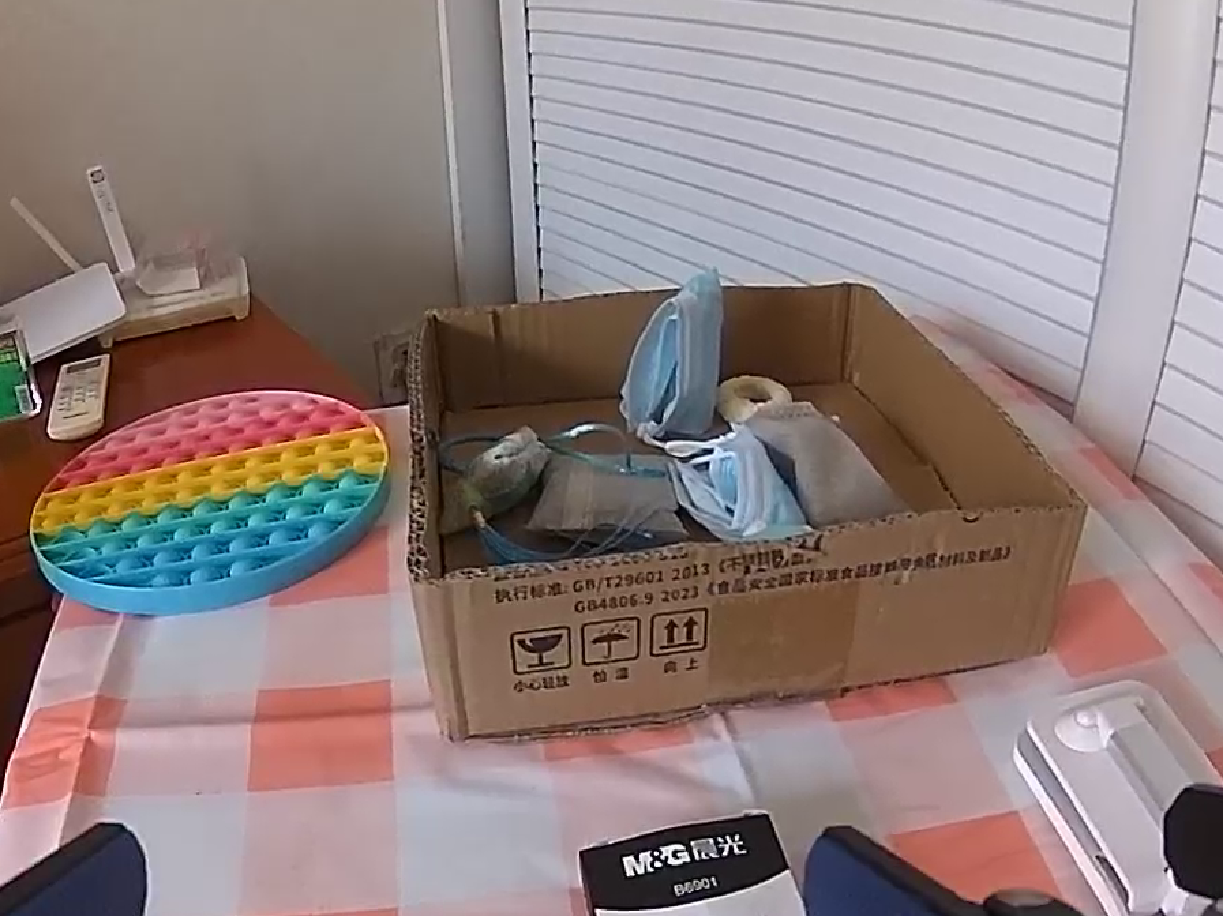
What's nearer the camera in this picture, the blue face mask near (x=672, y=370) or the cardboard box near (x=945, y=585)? It's the cardboard box.
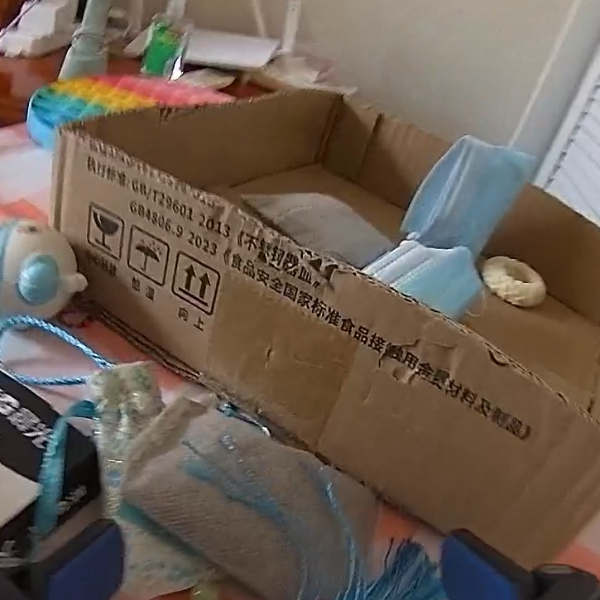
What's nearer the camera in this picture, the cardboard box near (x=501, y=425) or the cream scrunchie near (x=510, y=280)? It's the cardboard box.
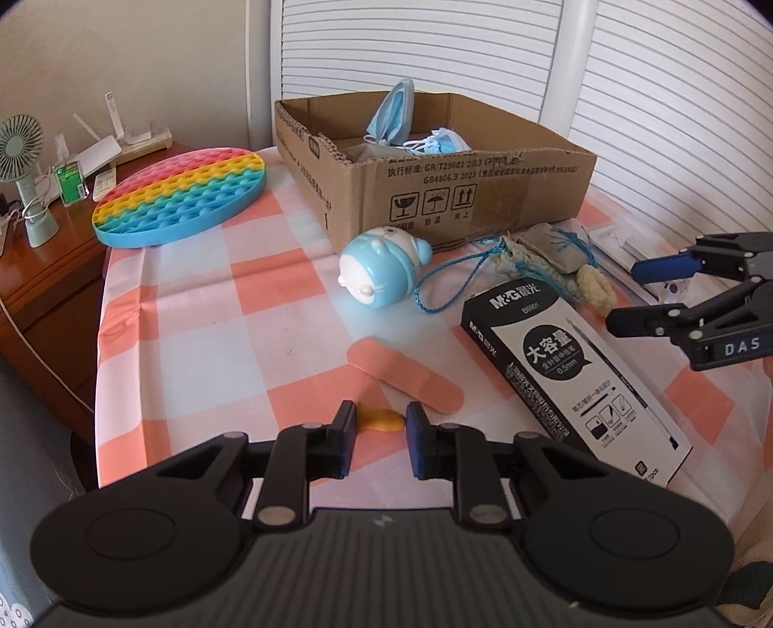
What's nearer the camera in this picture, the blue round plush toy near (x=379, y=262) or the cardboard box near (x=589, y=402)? It's the cardboard box.
